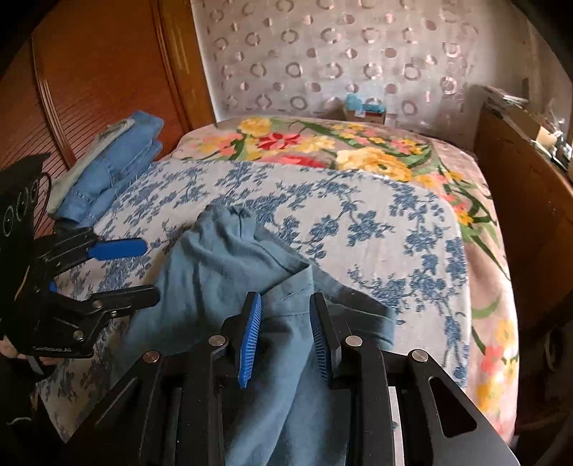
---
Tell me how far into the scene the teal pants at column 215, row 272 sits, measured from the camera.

about 19 centimeters

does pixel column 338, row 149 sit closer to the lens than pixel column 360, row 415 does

no

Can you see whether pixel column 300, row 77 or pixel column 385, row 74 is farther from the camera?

pixel column 300, row 77

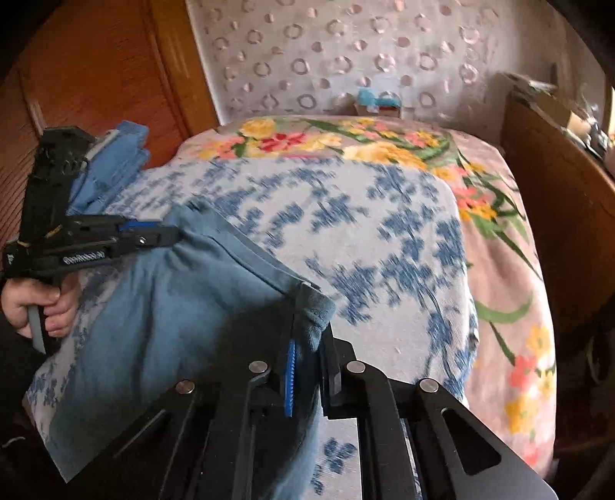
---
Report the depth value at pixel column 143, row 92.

about 70 centimeters

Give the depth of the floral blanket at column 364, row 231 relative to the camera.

about 20 centimeters

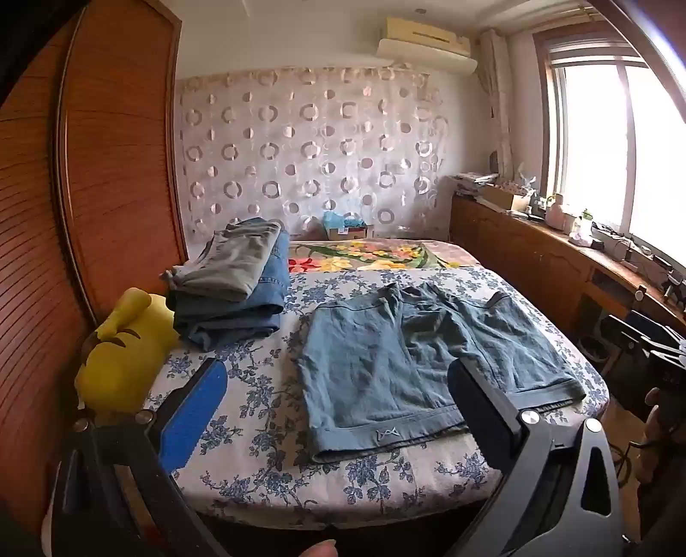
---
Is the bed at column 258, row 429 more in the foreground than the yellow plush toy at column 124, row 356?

yes

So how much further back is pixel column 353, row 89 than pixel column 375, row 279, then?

about 107 centimeters

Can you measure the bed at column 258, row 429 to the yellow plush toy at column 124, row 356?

about 37 centimeters

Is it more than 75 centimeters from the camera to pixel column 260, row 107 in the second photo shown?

yes

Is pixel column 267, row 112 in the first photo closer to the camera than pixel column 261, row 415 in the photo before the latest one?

no

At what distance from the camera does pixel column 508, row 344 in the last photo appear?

about 33 centimeters

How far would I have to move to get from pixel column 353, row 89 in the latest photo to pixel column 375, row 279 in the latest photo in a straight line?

about 185 centimeters

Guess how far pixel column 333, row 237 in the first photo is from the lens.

about 22 centimeters

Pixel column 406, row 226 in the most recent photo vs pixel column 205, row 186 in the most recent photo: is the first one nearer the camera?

no

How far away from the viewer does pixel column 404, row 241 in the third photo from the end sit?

about 21 centimeters

